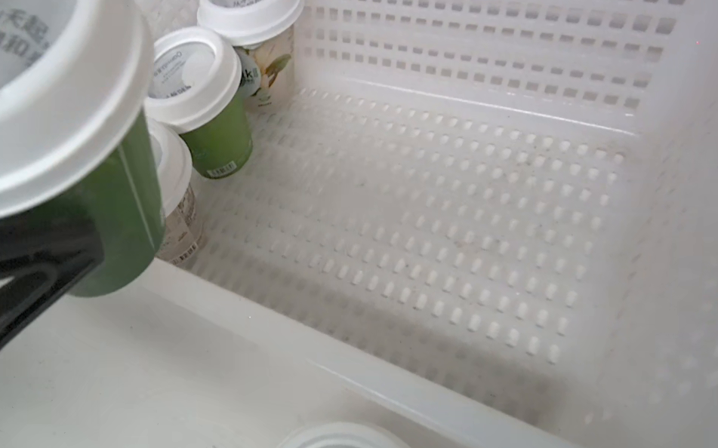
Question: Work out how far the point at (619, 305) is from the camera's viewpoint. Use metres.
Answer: About 0.293 m from the camera.

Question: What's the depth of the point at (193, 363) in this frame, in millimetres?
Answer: Depth: 289 mm.

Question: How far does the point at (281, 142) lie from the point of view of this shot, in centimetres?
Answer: Roughly 37.9 cm.

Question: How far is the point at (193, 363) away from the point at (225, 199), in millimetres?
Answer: About 115 mm apart.

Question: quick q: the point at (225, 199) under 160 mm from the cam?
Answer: no

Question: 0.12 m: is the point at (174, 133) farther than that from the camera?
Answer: yes

